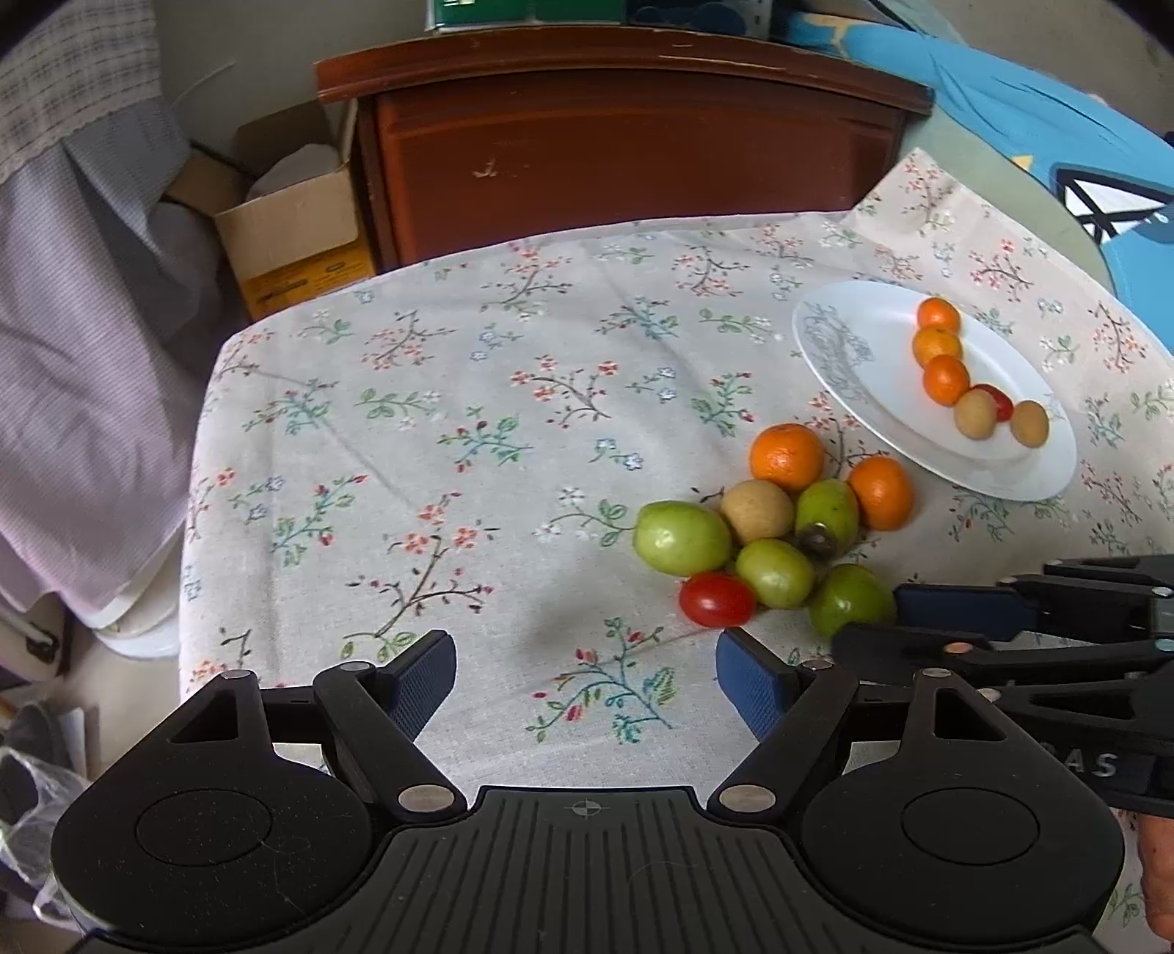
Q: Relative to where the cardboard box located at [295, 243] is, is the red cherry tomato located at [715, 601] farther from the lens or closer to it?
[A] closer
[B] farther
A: A
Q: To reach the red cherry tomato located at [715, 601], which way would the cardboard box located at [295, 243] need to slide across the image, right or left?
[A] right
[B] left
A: A
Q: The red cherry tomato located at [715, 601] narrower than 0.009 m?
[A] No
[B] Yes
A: A
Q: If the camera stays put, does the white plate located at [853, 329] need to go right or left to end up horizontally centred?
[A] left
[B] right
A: A
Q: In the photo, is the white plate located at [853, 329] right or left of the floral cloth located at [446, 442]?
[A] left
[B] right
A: B
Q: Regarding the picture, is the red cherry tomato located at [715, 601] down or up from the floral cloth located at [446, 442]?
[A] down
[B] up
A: A
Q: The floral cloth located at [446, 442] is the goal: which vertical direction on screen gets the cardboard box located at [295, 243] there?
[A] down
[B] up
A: A
